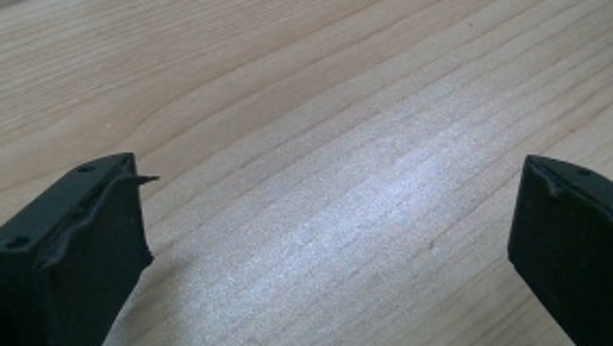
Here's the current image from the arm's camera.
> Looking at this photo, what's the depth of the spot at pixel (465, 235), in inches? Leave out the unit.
4.8
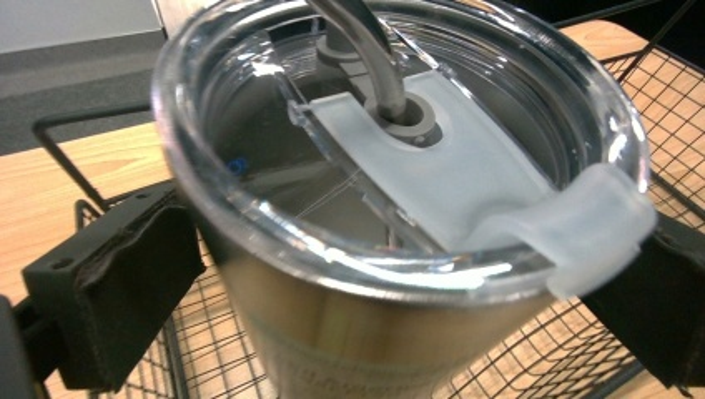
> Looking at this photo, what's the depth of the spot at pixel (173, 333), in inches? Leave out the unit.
7.6
